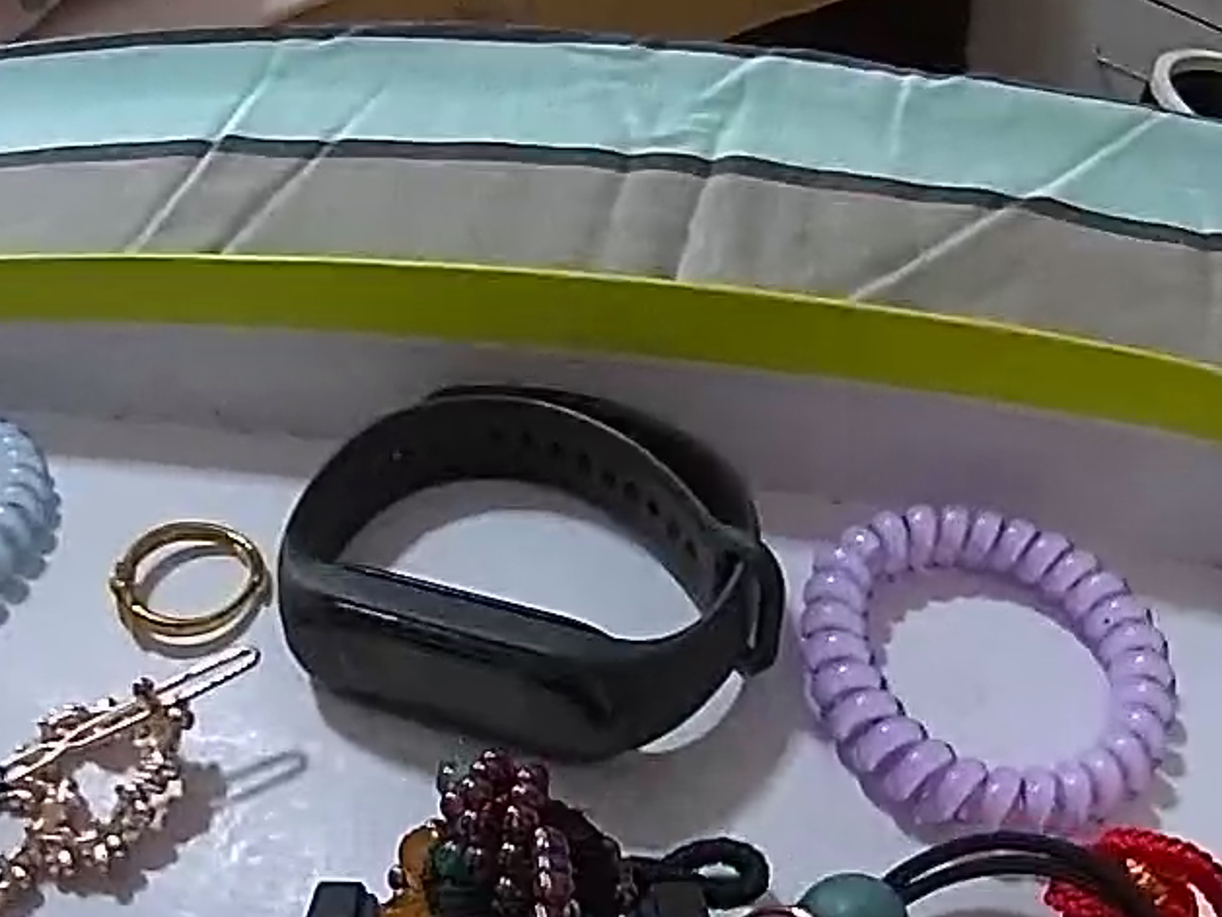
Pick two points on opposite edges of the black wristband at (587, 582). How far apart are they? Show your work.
Real size ~ 6.8 cm
Edge pixels: (300, 498), (781, 640)
Size in the image = sqrt((781 - 300)**2 + (640 - 498)**2) = 502 px
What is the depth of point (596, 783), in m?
0.148
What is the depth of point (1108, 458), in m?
0.154
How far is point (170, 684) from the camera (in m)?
0.161
